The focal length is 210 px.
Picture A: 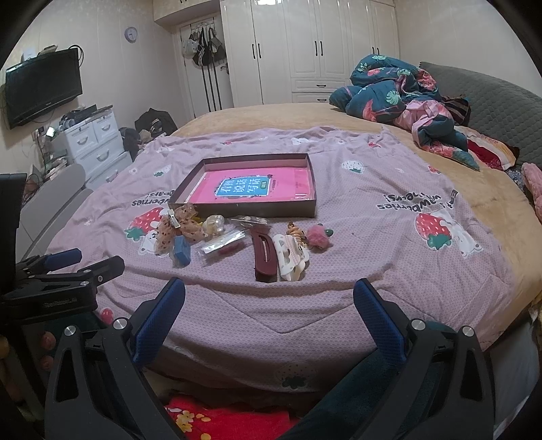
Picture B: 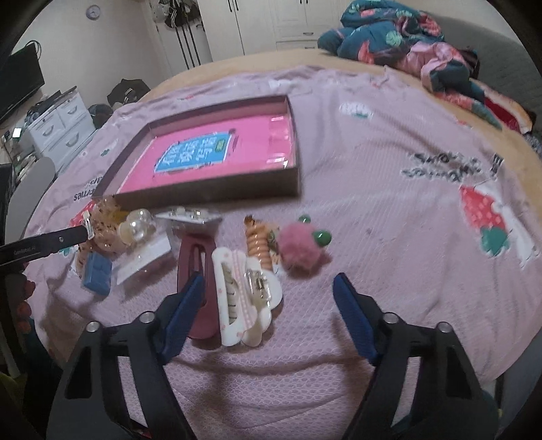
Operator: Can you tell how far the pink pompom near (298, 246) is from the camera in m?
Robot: About 0.151 m
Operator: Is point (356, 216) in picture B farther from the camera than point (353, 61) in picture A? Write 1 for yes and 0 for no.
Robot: 0
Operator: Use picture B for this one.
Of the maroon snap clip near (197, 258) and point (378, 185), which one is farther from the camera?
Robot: Point (378, 185)
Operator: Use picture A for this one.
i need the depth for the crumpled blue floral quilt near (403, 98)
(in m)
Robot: About 0.837 m
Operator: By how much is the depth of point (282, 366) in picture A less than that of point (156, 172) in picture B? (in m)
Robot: 0.074 m
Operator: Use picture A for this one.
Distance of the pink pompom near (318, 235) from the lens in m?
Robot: About 0.307 m
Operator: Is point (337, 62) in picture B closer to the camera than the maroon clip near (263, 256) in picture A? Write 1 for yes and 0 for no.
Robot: 0
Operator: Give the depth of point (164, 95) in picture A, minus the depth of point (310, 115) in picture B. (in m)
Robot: 2.008 m
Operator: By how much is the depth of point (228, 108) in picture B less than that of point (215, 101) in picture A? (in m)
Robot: 2.578 m
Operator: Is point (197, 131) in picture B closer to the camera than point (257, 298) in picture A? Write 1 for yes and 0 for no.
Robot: 0
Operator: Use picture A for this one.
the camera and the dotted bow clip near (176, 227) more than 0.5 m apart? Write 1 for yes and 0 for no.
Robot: 0
